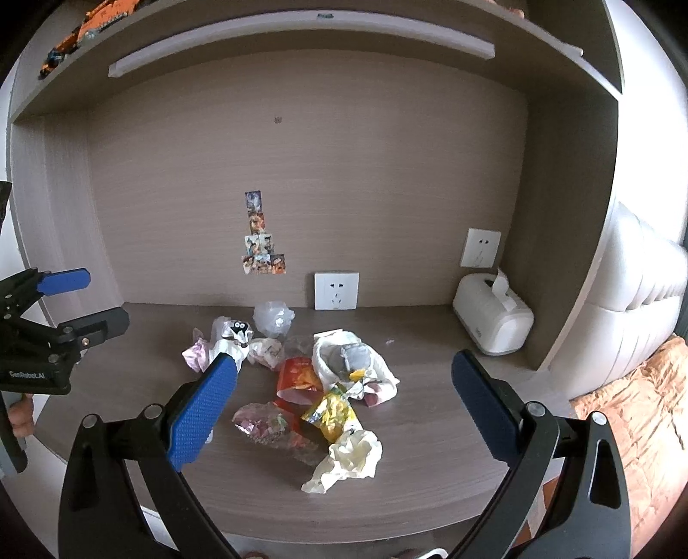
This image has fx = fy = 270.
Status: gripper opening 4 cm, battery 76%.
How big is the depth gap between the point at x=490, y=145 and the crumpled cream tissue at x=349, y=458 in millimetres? 158 mm
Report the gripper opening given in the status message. The gripper opening is 4 cm.
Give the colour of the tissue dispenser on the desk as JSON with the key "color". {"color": "white"}
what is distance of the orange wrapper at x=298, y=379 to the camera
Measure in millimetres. 331 mm
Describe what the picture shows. A gripper's jaws frame a wood-grain desk with a pile of crumpled wrappers, plastic and paper, a tissue dispenser on the right, and part of a bed beside it.
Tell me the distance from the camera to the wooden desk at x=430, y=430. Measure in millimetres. 305 mm
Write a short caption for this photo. Crumpled wrappers and tissues lie scattered on a desk in front of a gripper.
